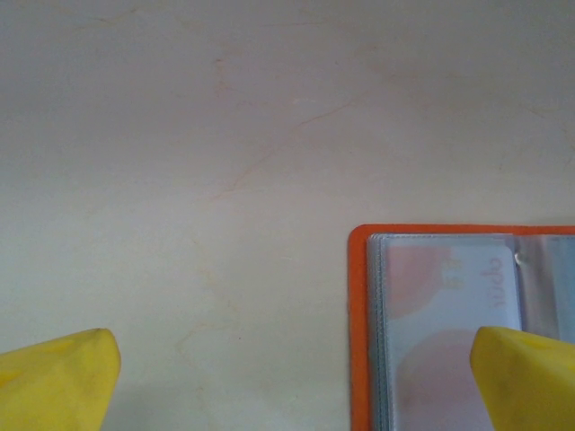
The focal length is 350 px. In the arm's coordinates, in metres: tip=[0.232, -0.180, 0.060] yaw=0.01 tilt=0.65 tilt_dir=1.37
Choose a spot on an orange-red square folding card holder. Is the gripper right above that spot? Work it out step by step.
Orange-red square folding card holder: at (359, 359)
Where the gripper would land: (275, 325)
Gap right in the image ~ 0.033 m
Gap up in the image ~ -0.014 m
Image right, in the arm's axes = (cos(yaw), sin(yaw)) = (cos(0.01), sin(0.01)) = (1.000, 0.010)
Image up, in the arm's axes = (-sin(yaw), cos(yaw)) = (-0.010, 1.000)
Move = gap right * image right + gap up * image up = 0.033 * (1.000, 0.010) + (-0.014) * (-0.010, 1.000) = (0.033, -0.014) m
Target = tip + move = (0.232, -0.180) + (0.033, -0.014) = (0.265, -0.194) m
Length of the move = sqrt(0.033**2 + (-0.014)**2) = 0.036 m
Lined up (within 0.02 m)? 0.036 >= 0.02, so no
